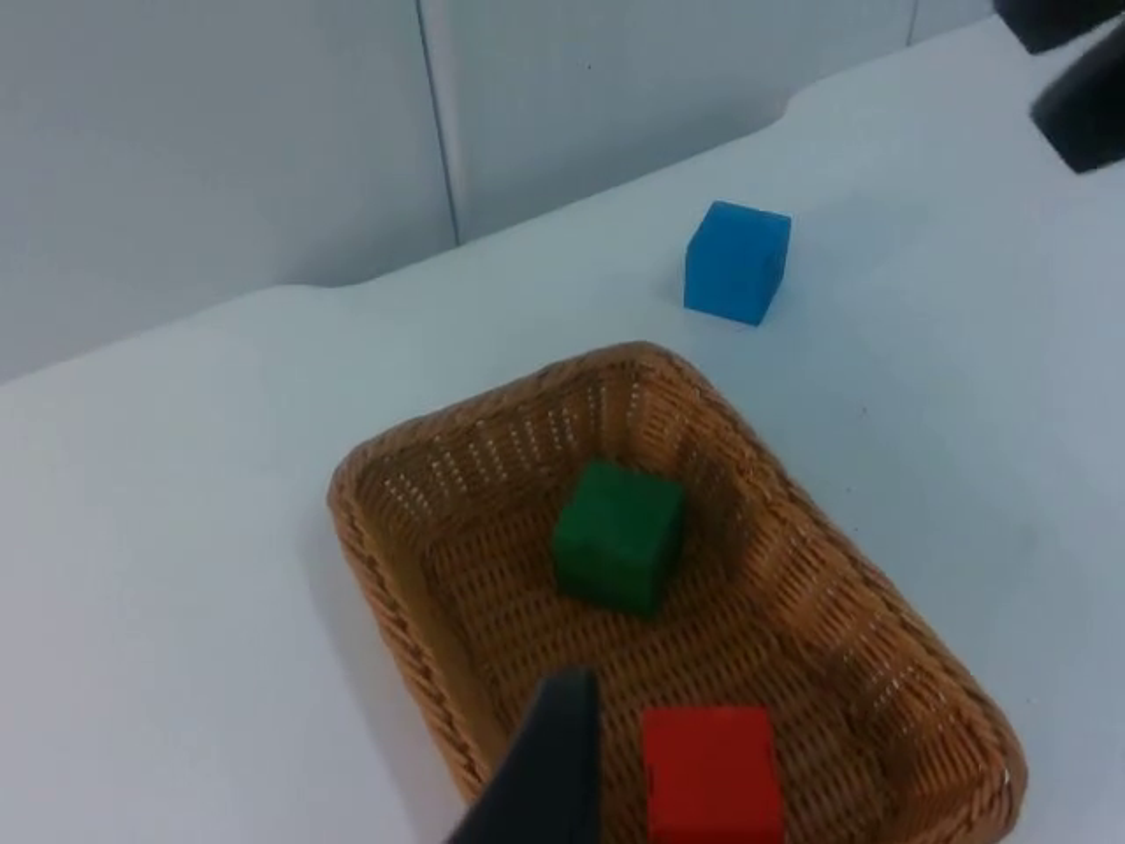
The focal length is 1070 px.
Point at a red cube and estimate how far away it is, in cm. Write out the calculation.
Position in the image: (712, 776)
Endpoints: (645, 774), (777, 774)
Span in the image = 777 - 645 = 132 px
Actual span ≈ 4.9 cm
Depth = focal length × actual span / span in the image = 1070 × 4.9 / 132 = 39.7 cm
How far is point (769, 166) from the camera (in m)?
0.77
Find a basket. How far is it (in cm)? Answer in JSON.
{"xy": [405, 579], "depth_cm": 49.9}
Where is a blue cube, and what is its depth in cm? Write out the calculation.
Position in the image: (733, 264)
Endpoints: (722, 318), (747, 206)
Span in the image = √((747 - 722)² + (318 - 206)²) = 115 px
Actual span ≈ 6.8 cm
Depth = focal length × actual span / span in the image = 1070 × 6.8 / 115 = 63.3 cm
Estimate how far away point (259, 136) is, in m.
0.62
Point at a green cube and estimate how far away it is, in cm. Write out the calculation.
Position in the image: (619, 535)
Endpoints: (598, 604), (637, 469)
Span in the image = √((637 - 598)² + (604 - 469)²) = 141 px
Actual span ≈ 6.7 cm
Depth = focal length × actual span / span in the image = 1070 × 6.7 / 141 = 50.8 cm
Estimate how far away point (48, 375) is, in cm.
65.4
